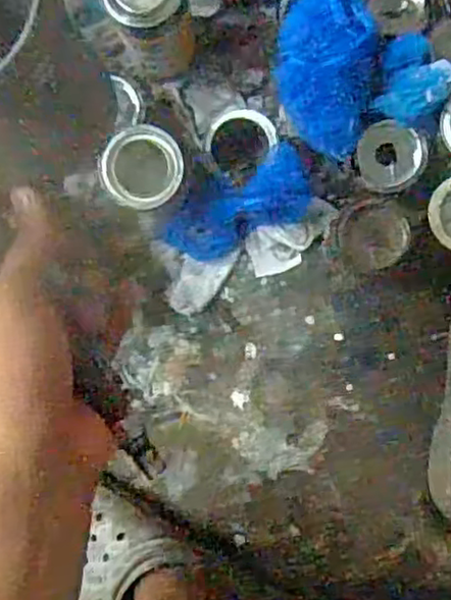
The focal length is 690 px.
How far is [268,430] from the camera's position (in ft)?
2.378

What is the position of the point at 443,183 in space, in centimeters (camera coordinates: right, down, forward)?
(20.7, -11.0, 64.8)

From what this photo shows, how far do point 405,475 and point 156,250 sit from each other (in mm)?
348

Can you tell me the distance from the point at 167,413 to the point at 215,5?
0.421 meters

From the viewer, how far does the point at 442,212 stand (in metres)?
0.657

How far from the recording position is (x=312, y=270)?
719 mm

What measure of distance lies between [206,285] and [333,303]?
0.441ft

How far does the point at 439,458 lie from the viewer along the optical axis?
0.668 m

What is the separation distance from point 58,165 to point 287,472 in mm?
398

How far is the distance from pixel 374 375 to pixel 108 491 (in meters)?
0.297

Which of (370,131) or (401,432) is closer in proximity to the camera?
(370,131)

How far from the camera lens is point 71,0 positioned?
2.272 ft

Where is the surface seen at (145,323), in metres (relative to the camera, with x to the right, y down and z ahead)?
(-0.086, 0.026, 0.760)

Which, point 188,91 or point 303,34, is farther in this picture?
point 188,91

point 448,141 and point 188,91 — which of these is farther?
point 188,91

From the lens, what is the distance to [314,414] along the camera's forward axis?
723 mm

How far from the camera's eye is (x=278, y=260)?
72.3cm

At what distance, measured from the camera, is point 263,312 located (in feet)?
2.398

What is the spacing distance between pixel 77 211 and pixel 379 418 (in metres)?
0.386

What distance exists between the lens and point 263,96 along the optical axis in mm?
726

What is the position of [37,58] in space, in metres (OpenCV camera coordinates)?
(-0.185, -0.238, 0.696)
